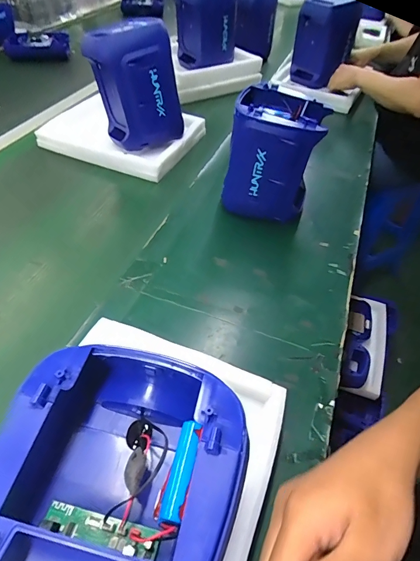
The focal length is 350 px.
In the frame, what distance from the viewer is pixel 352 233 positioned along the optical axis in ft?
2.465

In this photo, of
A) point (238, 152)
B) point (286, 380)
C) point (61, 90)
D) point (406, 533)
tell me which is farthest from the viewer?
point (61, 90)

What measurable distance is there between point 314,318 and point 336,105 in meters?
0.890

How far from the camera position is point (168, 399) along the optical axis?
0.284 metres

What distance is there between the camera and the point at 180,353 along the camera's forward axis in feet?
1.628

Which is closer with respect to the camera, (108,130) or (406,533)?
(406,533)

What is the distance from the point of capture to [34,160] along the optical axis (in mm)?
911

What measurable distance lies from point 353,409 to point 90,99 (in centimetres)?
114.5

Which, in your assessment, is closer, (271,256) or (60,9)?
(271,256)

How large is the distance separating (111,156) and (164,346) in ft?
1.884

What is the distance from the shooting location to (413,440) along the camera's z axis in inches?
10.82

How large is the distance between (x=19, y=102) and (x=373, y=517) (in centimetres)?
174.6

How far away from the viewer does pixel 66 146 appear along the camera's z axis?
89.3 centimetres

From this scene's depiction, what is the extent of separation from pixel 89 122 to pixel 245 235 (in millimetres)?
567

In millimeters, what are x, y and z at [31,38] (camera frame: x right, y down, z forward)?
(-727, -988, 1417)

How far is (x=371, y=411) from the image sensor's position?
1027 mm

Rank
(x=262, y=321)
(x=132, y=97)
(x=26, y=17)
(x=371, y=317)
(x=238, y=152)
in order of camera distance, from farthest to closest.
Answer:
(x=26, y=17), (x=371, y=317), (x=132, y=97), (x=238, y=152), (x=262, y=321)

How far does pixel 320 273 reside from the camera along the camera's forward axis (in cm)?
66.9

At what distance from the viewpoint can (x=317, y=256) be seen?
71.0 centimetres

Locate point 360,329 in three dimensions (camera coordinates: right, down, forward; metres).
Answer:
(0.495, 0.161, 1.141)

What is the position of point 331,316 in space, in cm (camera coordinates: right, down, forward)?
(21.1, 6.2, 60.1)

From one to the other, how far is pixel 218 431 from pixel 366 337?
3.295ft

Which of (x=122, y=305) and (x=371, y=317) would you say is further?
(x=371, y=317)
